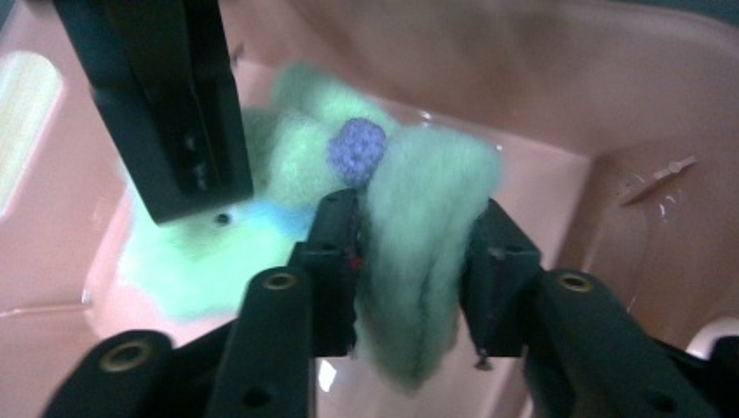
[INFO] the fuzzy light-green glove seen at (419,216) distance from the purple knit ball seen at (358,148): 0.8 inches.
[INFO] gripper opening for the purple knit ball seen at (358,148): 0.5 inches.
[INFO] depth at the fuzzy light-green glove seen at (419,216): 3.3 inches.
